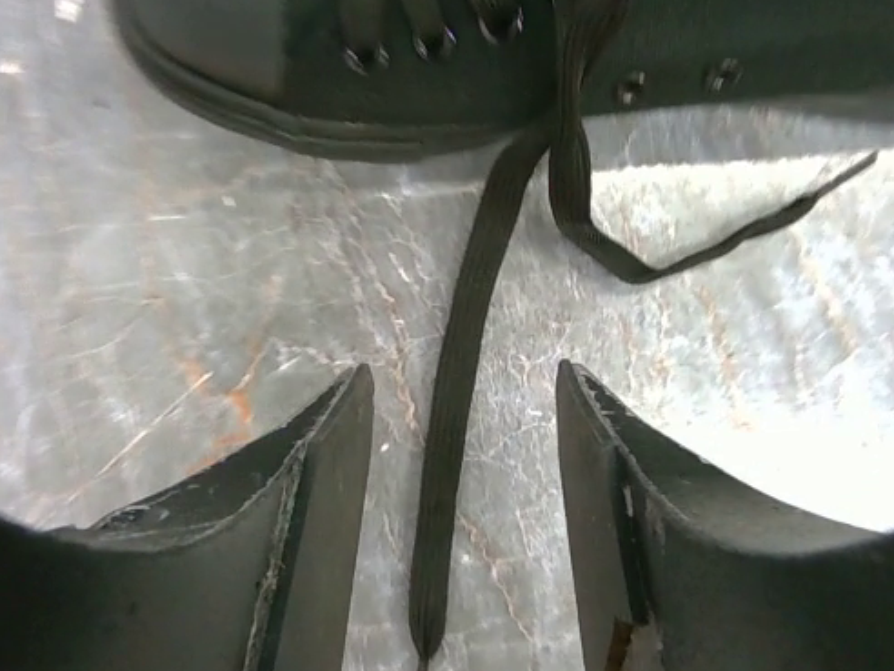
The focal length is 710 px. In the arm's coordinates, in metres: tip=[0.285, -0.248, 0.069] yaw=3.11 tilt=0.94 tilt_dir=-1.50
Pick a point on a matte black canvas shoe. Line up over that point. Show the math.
Matte black canvas shoe: pixel (349, 8)
Going straight down, the gripper lands at: (492, 368)
Error right in the picture ≈ -0.027 m
Error up in the picture ≈ 0.084 m
Picture right, in the arm's axes = (cos(yaw), sin(yaw)) = (cos(3.11), sin(3.11)) = (-1.000, 0.032)
Picture up, in the arm's axes = (-sin(yaw), cos(yaw)) = (-0.032, -1.000)
Move = error right · picture right + error up · picture up = -0.027 · (-1.000, 0.032) + 0.084 · (-0.032, -1.000) = (0.024, -0.085) m
New position = tip + move = (0.285, -0.248) + (0.024, -0.085) = (0.309, -0.333) m
Length of the move = √(0.024² + (-0.085)²) = 0.088 m
Lined up already (within 0.02 m)? 0.088 ≥ 0.02, so no
